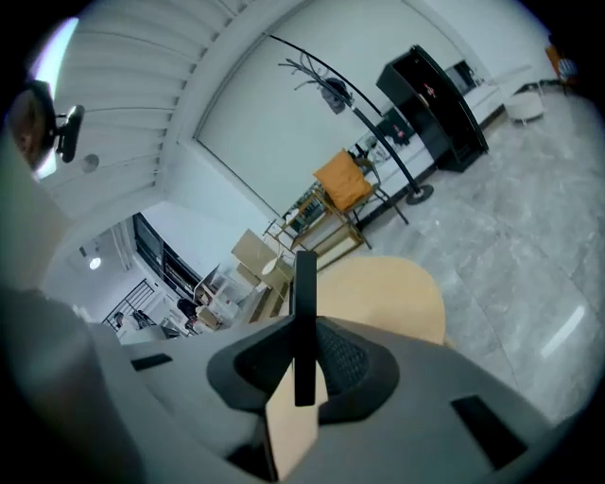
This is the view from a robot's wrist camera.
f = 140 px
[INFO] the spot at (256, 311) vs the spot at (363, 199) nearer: the spot at (363, 199)
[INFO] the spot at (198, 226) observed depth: 2.11 meters
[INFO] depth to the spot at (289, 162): 1.55 meters
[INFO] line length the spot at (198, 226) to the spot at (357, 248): 2.51 meters
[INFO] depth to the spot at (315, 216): 1.86 meters
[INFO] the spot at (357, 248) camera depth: 1.40 meters
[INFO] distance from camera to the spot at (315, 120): 1.26 meters
